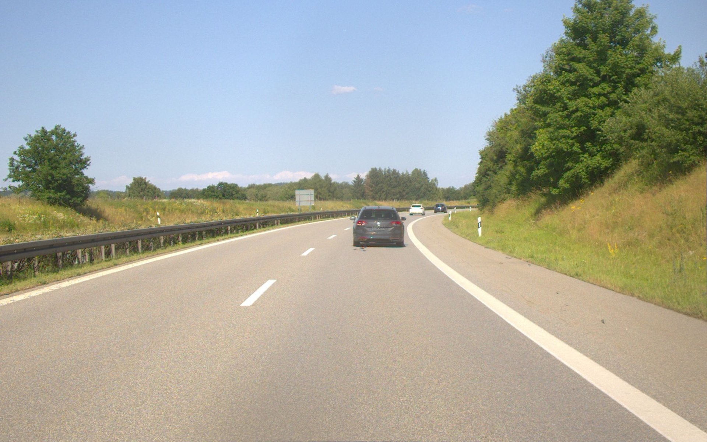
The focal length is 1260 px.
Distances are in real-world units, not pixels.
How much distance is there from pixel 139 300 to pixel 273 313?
10.0ft

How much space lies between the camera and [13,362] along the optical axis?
1188 cm

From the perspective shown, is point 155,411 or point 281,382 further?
point 281,382

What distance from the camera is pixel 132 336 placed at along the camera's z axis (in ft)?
46.6

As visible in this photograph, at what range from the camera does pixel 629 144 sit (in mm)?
61498

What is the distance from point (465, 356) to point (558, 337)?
2242mm

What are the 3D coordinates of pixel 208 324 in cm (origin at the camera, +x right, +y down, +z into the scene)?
(-177, 133, 1564)

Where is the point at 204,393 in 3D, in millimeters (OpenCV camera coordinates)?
(-1154, 1388, 9930)

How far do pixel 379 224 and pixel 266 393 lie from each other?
3186 centimetres

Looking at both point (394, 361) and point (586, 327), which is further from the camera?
point (586, 327)

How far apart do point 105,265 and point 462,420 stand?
66.5 ft

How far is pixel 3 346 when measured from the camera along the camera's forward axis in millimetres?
13254

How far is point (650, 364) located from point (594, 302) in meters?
7.16

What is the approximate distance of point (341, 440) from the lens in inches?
319

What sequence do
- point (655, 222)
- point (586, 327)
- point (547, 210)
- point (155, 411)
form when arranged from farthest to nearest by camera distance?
point (547, 210)
point (655, 222)
point (586, 327)
point (155, 411)

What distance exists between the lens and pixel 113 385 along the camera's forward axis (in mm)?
10394

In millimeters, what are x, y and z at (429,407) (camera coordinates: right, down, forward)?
(581, 1413, 9389)

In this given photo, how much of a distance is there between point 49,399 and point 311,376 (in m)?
2.38

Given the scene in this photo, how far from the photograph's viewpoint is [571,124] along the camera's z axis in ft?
213

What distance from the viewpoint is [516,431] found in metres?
8.51

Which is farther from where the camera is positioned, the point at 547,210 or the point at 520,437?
the point at 547,210

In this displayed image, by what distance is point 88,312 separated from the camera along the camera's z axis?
17.3 meters

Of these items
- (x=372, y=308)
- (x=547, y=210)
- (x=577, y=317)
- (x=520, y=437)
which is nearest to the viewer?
(x=520, y=437)
